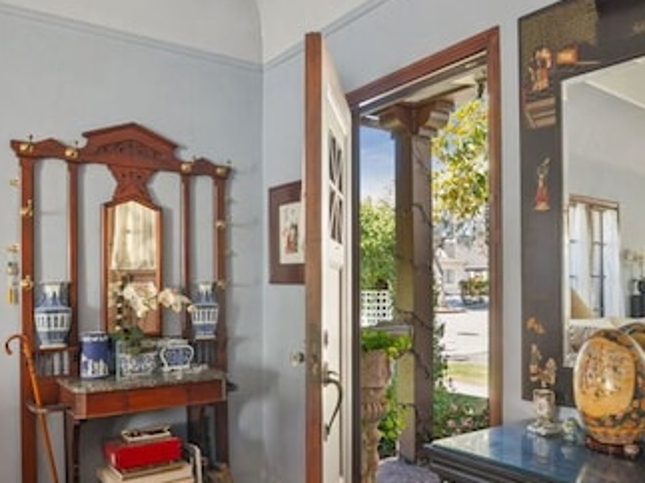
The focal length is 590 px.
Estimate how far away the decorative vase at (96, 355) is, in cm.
292.4
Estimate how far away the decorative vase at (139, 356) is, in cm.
298.3
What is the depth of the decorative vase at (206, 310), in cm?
334.6
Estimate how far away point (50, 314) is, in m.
2.906
